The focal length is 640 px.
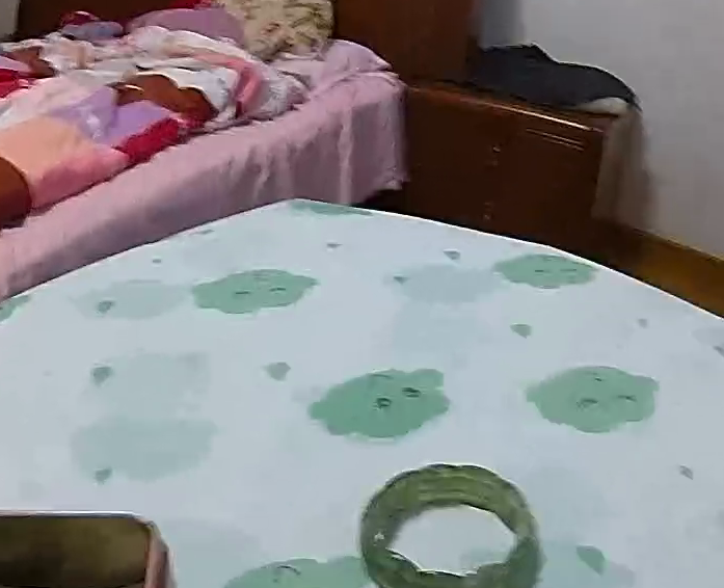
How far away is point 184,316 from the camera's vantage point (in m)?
0.35

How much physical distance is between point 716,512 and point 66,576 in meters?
0.26

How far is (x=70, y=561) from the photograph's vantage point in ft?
0.60

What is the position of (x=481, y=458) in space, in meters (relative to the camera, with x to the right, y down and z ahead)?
(0.051, 0.069, 0.262)

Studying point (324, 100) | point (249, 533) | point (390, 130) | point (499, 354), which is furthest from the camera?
point (390, 130)

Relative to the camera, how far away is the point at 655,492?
9.66 inches

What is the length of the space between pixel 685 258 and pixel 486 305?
1670 mm

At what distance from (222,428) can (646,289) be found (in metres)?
0.28

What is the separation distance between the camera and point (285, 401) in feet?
0.95

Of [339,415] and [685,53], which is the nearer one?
[339,415]

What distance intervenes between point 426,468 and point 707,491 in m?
0.13

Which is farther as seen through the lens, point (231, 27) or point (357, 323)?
point (231, 27)

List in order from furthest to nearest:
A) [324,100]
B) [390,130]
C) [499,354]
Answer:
[390,130] → [324,100] → [499,354]

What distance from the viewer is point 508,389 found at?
30.3cm

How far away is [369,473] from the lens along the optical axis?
10.02 inches

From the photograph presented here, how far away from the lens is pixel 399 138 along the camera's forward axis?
5.364 ft

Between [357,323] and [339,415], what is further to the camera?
[357,323]

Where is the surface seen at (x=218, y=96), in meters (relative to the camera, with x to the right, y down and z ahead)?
(-0.281, -0.416, 1.247)

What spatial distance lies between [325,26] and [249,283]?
1466mm

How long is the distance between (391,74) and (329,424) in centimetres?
153.4

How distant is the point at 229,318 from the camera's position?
347 mm

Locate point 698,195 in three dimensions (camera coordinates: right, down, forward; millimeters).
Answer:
(966, -335, 1675)

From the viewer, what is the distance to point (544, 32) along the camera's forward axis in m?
1.71
